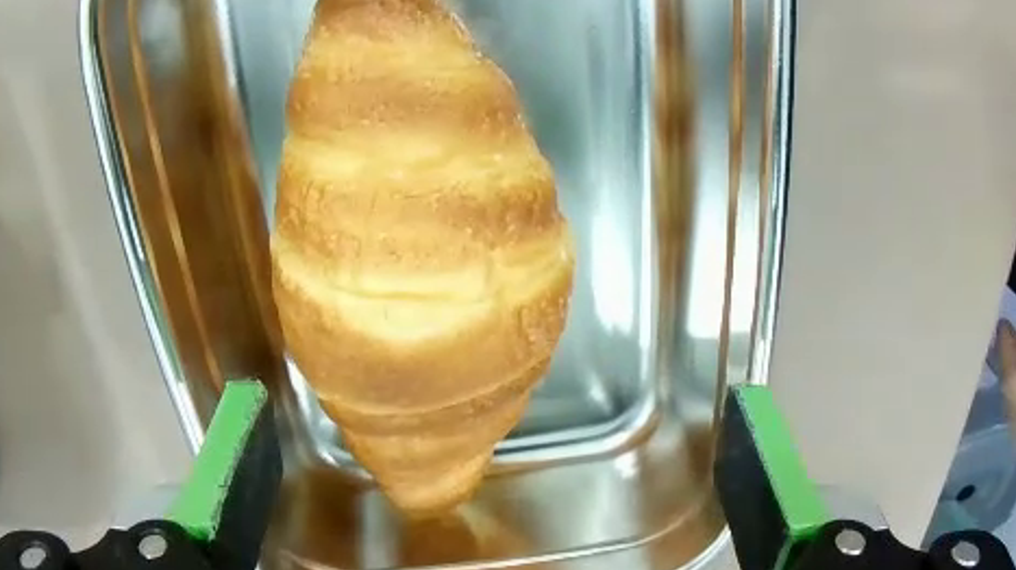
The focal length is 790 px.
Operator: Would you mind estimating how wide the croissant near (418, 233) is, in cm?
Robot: My estimate is 6.6 cm.
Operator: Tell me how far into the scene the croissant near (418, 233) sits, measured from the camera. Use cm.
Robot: Estimated at 15.3 cm.
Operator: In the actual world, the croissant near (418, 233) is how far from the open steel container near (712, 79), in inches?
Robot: Somewhere around 2.7 in.
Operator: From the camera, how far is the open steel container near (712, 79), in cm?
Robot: The camera is 16.1 cm from the open steel container near (712, 79).
